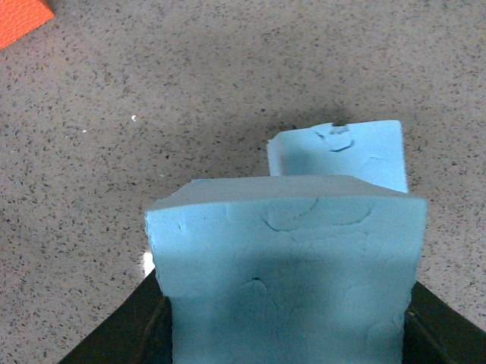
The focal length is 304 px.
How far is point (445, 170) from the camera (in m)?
0.214
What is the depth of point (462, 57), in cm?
21.6
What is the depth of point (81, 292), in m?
0.200
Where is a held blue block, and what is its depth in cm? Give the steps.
Location: (289, 265)
Edge pixels: (156, 269), (415, 269)
Apparent span = 415 - 156 = 259 px
Real span ≈ 5.9 cm
Distance from the camera = focal length × real span / apparent span = 304 × 5.9 / 259 = 6.9 cm
